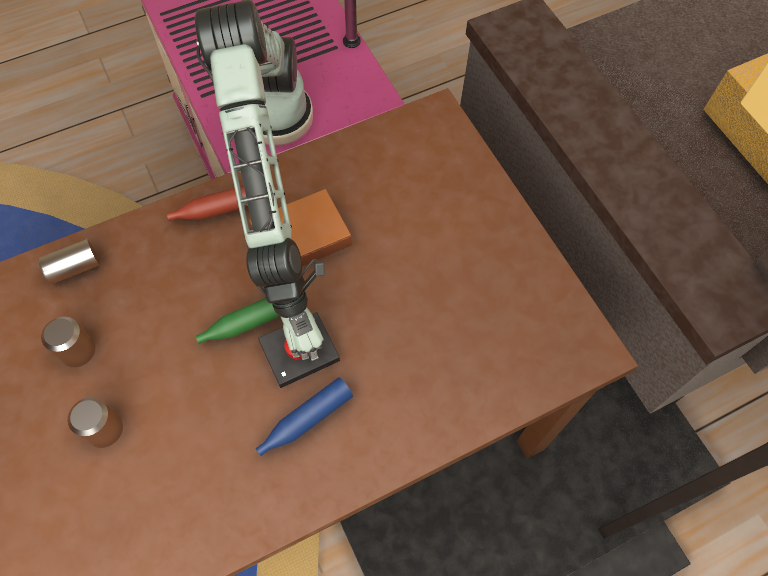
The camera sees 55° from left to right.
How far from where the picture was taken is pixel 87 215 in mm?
2527

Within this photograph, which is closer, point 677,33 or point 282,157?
point 282,157

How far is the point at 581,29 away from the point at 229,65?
54.25 inches

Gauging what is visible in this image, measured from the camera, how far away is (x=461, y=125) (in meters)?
1.729

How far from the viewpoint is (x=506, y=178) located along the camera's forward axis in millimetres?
1665

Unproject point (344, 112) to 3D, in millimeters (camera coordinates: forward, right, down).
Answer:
(1968, -107, -473)

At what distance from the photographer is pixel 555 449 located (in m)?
2.129

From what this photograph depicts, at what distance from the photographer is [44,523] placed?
4.341 ft

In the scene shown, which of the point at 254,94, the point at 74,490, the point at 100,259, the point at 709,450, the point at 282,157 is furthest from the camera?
the point at 709,450

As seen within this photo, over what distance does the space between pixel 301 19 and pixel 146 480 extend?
1.378m

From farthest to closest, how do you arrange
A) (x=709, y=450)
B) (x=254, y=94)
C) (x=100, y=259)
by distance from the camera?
(x=709, y=450), (x=100, y=259), (x=254, y=94)

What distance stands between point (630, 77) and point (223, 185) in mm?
1272

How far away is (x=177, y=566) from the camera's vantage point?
129.4 centimetres

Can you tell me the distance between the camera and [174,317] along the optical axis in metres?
1.504

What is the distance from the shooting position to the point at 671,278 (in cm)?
159.2

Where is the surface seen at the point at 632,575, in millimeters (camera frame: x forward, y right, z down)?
(2019, 687, 795)

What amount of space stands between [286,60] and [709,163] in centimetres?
119.4

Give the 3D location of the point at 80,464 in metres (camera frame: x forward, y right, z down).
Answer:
(1.370, -0.570, 0.331)

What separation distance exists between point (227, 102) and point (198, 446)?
2.100 ft

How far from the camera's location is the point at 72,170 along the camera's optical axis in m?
2.618

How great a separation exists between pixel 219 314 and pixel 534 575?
44.98 inches

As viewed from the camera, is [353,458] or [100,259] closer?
[353,458]

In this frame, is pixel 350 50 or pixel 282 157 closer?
pixel 282 157
